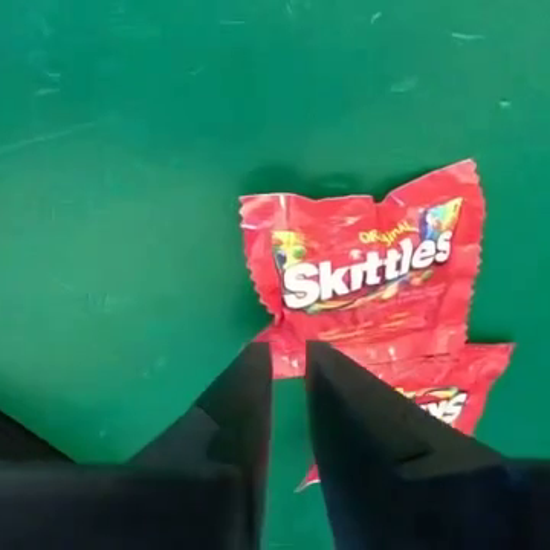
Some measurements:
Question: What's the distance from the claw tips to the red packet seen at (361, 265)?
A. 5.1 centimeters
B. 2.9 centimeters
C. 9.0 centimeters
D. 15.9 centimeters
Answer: A

